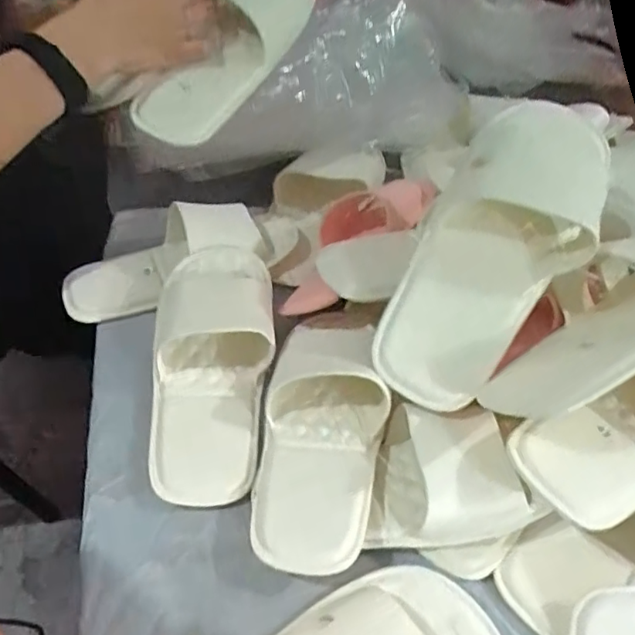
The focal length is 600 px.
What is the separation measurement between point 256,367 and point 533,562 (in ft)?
0.86

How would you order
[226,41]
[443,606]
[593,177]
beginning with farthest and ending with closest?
1. [226,41]
2. [593,177]
3. [443,606]

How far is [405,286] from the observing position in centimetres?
47.1

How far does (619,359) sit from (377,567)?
215 millimetres

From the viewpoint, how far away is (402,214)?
22.86 inches

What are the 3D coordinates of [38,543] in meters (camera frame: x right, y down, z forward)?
(-0.483, 0.391, 1.045)

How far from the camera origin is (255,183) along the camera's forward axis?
752mm

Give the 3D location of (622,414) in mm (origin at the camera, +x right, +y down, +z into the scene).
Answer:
(233, 74, 462)

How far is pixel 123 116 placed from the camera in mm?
663

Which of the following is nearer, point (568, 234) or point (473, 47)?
point (568, 234)

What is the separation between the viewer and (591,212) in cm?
47.5

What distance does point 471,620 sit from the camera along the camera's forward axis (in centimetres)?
38.4

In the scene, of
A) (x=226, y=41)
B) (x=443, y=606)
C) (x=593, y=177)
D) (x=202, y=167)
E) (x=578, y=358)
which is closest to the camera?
(x=443, y=606)

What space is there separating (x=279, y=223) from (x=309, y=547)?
1.183 feet

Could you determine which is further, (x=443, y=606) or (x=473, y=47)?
(x=473, y=47)

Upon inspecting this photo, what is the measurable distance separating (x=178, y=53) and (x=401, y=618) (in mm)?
559

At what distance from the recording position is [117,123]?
0.68 m

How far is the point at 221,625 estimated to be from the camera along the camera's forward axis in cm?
38.4

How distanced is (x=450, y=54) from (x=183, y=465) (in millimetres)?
630

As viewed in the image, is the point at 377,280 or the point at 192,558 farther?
the point at 377,280

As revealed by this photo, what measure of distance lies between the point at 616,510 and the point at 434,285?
0.20 m

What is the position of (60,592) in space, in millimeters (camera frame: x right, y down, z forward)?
(-444, 476, 1045)

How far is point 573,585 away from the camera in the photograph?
42.1 centimetres
